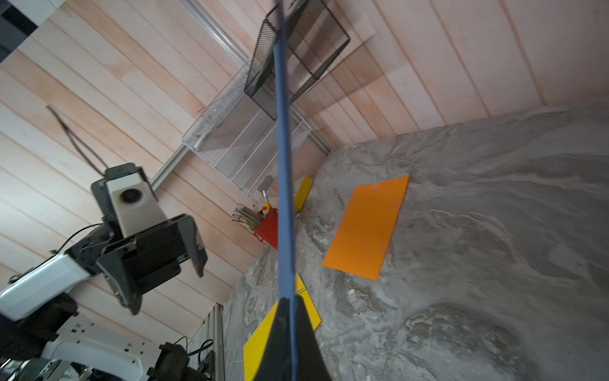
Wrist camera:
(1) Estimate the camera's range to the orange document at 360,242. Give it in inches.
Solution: Looks like 17.1 in.
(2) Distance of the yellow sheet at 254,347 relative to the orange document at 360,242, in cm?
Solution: That's roughly 33.4 cm.
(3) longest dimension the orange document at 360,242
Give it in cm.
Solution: Best guess, 21.3 cm.
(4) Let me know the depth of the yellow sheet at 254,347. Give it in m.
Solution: The camera is 0.492 m from the yellow sheet at 254,347.
